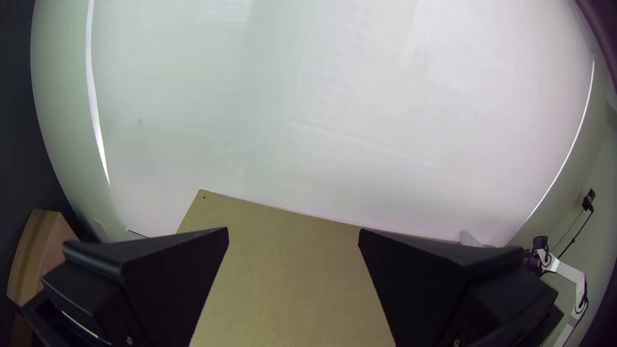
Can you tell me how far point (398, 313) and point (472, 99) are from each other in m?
0.552

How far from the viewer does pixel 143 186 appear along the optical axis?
0.593 metres

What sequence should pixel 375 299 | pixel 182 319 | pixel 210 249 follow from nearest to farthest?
pixel 182 319, pixel 210 249, pixel 375 299

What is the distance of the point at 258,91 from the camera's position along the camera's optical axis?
0.424 m

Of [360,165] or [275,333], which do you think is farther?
[360,165]

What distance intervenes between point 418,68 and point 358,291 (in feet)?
1.641

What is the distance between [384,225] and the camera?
2.060 feet

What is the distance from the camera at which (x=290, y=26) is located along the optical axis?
1.123ft

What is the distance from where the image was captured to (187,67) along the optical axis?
0.392 m

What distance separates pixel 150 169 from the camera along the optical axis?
554 millimetres

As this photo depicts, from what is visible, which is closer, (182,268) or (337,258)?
(182,268)

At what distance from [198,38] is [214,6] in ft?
0.243

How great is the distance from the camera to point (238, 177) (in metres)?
0.551

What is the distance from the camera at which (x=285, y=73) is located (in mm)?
400

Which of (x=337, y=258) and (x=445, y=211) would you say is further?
(x=445, y=211)

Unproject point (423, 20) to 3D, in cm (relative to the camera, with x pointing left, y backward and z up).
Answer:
(-25.3, -29.9, 30.7)

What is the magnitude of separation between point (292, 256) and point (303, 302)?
0.115 m

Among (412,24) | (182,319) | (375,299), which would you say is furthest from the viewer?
(375,299)

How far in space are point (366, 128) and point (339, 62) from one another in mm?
154

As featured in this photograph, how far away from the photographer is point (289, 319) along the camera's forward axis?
36.1 centimetres

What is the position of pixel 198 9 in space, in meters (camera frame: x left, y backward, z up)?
(0.191, -0.316, 0.332)

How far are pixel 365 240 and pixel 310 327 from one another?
365 mm

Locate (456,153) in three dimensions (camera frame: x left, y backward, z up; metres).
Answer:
(-0.428, -0.474, 0.059)
